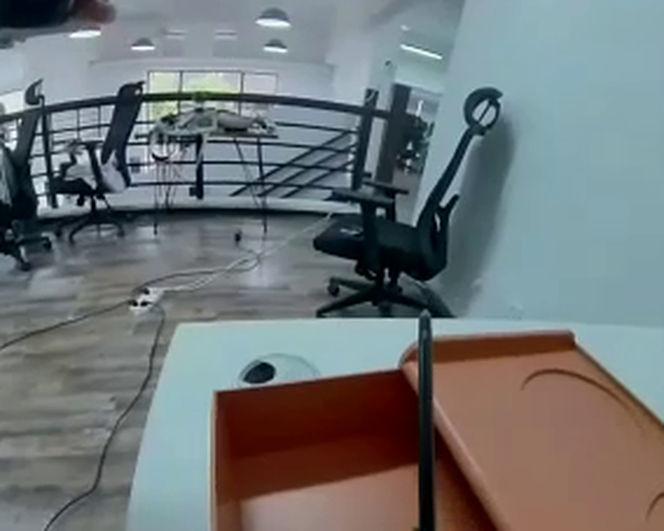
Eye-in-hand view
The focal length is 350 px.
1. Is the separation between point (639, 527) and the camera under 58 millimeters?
no
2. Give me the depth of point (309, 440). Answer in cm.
~20.1 centimeters
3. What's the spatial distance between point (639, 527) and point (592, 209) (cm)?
~109.3 centimeters
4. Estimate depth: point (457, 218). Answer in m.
~1.820 meters
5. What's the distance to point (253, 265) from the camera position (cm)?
~242.9 centimeters
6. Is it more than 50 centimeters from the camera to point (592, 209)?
yes
